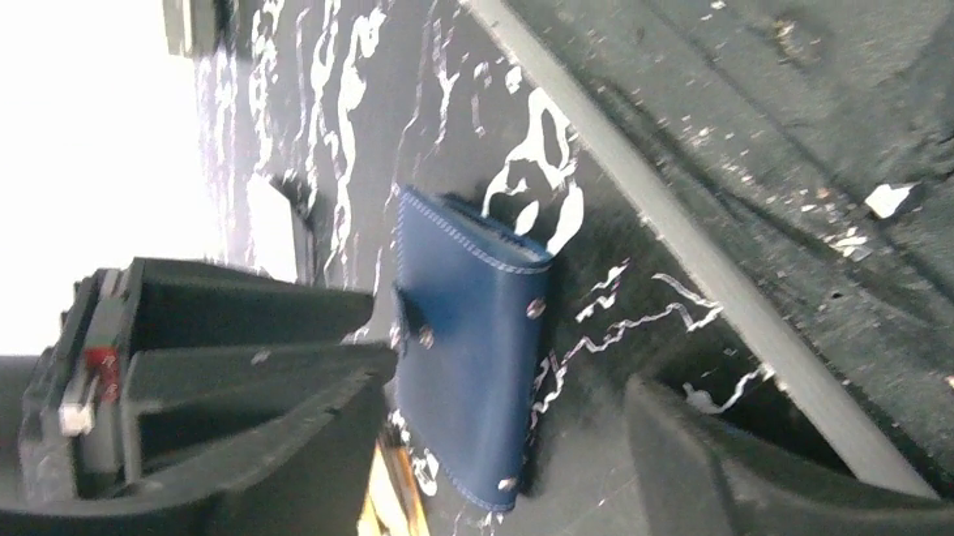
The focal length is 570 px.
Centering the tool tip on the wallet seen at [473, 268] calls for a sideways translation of 9 millimeters left.
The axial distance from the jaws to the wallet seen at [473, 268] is 43 millimeters.
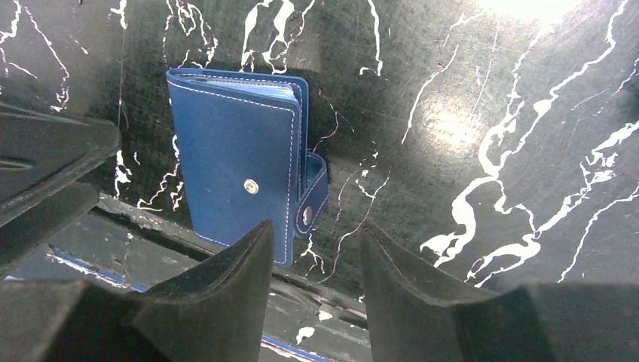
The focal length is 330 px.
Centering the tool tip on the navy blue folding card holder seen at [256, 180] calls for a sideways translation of 31 millimeters left.
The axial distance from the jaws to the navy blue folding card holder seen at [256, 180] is 32 millimeters.
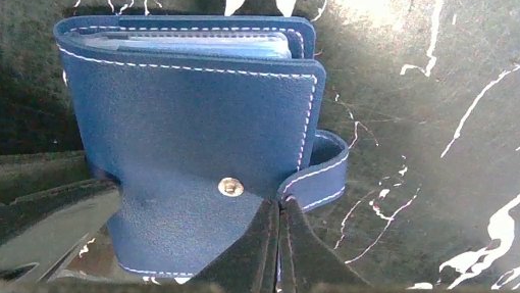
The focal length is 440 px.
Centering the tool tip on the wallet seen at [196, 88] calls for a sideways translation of 23 millimeters left.
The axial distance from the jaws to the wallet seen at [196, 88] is 11 millimeters.
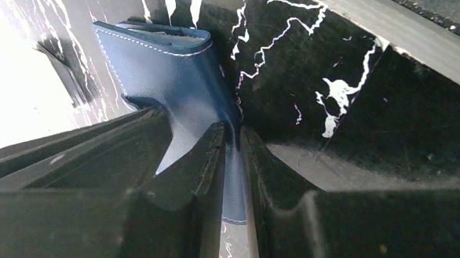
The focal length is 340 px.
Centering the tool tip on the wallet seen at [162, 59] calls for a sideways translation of 28 millimeters left.
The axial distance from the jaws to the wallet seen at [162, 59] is 14 millimeters.
